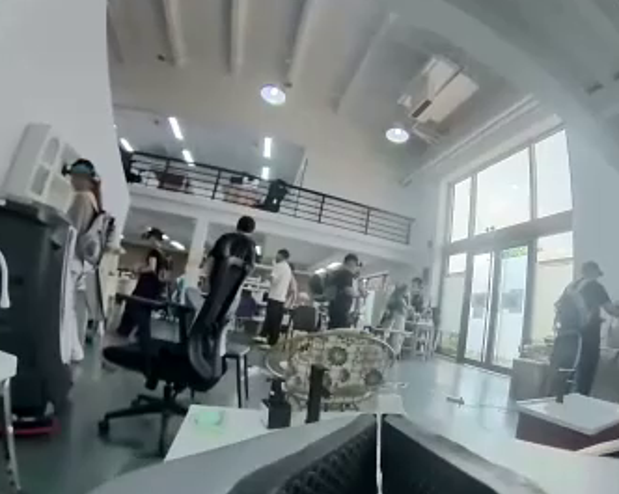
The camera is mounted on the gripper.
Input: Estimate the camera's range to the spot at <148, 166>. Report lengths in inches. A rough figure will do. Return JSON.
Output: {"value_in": 252}
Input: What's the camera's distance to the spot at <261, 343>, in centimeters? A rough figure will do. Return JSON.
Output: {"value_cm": 468}
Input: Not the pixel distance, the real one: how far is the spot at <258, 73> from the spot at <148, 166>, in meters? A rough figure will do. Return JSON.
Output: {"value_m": 3.29}
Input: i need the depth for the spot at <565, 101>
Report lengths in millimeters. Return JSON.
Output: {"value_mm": 1256}
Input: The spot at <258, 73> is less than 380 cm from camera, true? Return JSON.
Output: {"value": false}
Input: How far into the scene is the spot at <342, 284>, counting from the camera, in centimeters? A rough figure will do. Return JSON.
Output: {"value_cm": 361}
